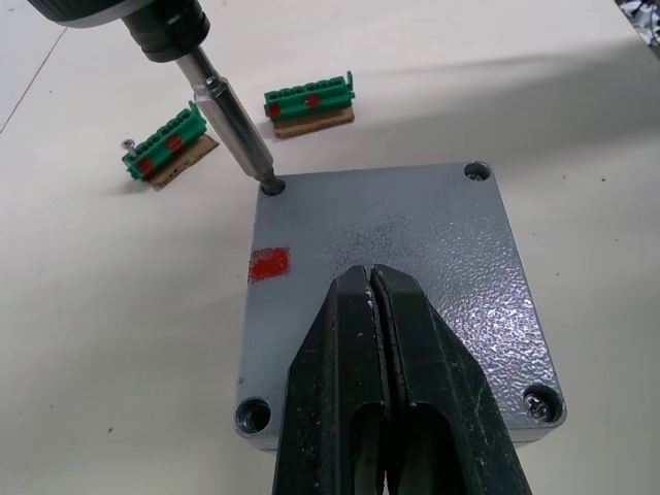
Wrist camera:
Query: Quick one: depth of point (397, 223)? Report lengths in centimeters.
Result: Roughly 11.4 centimeters from the viewpoint.
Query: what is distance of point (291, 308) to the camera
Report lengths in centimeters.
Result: Estimated at 9.8 centimeters.
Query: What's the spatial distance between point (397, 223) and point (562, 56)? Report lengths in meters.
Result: Close to 0.183 meters.
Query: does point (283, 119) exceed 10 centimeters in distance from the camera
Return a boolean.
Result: True
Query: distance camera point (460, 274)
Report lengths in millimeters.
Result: Approximately 103 millimeters.
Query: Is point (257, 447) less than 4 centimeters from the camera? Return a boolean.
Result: False
